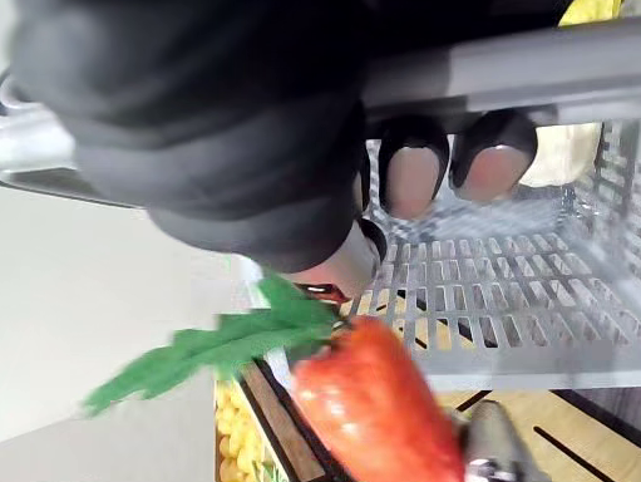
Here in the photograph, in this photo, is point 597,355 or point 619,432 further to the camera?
point 619,432

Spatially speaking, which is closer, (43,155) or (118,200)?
(118,200)

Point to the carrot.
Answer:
[378,421]

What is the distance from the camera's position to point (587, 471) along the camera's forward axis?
60.2 cm

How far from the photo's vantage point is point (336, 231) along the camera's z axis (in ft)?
0.275

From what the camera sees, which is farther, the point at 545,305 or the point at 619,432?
the point at 619,432

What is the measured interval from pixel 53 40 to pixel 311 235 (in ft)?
0.160

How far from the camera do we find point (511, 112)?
8.2cm

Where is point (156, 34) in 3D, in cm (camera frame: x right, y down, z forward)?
(-1.8, -2.2, 4.1)

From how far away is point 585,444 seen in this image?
2.094ft

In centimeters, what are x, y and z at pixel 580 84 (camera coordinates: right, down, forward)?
(5.2, -3.1, 7.2)

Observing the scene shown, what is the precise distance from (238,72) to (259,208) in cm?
2.3

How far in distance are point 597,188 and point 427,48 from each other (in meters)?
0.305

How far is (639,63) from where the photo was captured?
2.63 inches

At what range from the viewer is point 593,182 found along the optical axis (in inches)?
11.84

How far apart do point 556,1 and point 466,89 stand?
2.1 centimetres

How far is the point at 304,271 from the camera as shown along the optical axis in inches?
3.74

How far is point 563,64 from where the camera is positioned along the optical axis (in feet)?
0.230
